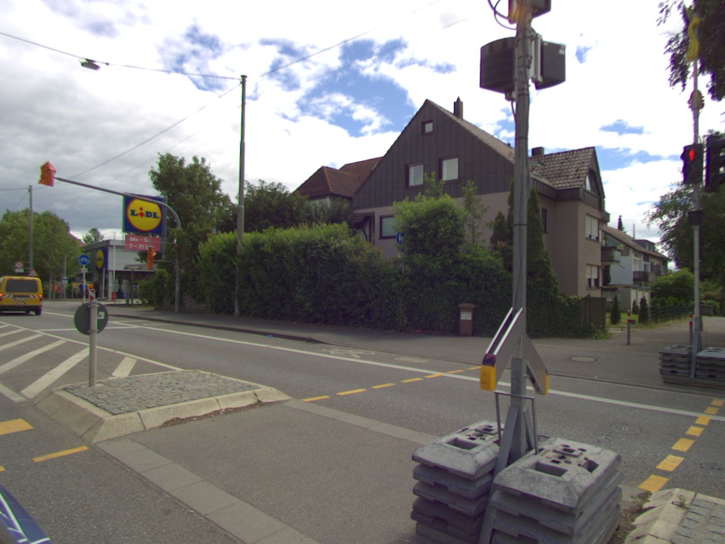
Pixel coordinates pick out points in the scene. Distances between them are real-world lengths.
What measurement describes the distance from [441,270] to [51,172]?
16.6 meters

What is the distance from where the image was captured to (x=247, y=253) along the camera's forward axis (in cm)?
1863

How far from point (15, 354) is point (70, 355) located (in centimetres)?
122

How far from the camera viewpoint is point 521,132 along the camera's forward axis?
107 inches

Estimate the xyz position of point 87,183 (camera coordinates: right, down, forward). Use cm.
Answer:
(-1204, -378, 2086)

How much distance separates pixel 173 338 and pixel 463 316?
8084 mm

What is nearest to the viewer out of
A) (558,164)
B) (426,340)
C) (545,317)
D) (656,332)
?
(426,340)

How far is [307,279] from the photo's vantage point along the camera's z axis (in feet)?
54.2

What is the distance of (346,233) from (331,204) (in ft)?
53.3

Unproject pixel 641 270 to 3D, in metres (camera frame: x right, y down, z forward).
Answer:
(33.04, -0.21, 54.73)

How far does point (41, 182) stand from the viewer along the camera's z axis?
19332mm

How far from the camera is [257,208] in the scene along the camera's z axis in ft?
78.3

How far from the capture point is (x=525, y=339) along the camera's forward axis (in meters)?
12.7

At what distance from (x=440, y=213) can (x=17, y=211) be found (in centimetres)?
6191

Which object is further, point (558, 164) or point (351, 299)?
point (558, 164)

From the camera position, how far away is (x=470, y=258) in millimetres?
13923

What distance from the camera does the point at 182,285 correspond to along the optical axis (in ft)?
77.0

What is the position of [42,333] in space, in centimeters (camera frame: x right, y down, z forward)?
(-898, 169, 1345)

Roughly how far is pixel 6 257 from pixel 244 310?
44.9m

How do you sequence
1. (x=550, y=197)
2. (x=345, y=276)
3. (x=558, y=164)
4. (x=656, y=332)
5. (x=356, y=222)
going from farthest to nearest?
(x=356, y=222) → (x=558, y=164) → (x=550, y=197) → (x=656, y=332) → (x=345, y=276)

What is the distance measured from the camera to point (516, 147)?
2.73 m

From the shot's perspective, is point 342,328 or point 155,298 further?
point 155,298

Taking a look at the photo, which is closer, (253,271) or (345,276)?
(345,276)
